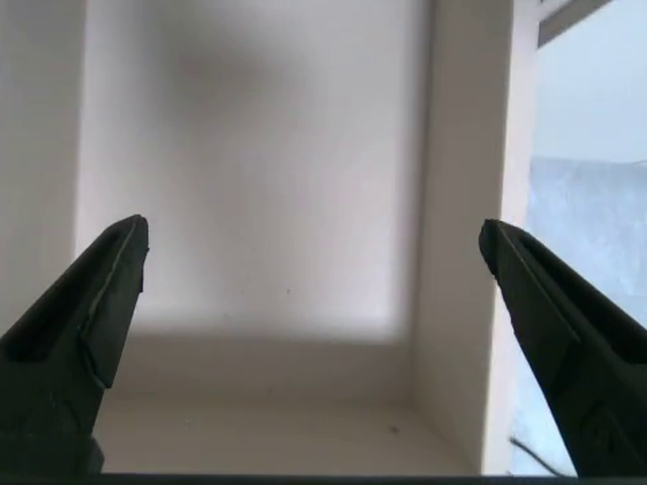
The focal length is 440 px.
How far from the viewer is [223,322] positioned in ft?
1.356

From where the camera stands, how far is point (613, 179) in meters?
0.882

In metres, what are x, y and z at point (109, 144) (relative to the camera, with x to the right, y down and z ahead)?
(-0.190, -0.087, 0.381)

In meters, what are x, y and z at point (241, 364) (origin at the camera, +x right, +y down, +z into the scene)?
(-0.078, 0.116, 0.418)

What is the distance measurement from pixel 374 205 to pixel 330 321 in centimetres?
11.8

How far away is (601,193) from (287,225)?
73.3cm

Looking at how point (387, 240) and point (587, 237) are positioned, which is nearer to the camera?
point (387, 240)

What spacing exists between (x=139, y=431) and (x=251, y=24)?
355 mm

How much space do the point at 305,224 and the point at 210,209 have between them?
8.9 cm

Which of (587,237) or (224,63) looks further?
(587,237)

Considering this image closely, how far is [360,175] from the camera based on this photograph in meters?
0.416

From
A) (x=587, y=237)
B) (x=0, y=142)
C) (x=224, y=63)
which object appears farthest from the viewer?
(x=587, y=237)

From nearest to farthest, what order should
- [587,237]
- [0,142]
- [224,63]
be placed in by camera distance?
1. [0,142]
2. [224,63]
3. [587,237]

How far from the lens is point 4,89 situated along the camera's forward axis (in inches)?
10.31

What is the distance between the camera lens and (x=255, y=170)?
40.7 centimetres

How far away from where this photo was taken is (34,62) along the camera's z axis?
0.294 metres

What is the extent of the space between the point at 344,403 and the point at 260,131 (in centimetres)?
27.0

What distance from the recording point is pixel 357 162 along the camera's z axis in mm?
413

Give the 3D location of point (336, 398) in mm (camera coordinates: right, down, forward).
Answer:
(12, 151, 431)

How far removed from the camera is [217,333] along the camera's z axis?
1.354 feet

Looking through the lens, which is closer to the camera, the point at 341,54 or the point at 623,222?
the point at 341,54

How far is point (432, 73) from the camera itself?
39.4 centimetres

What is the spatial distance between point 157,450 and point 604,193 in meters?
0.901
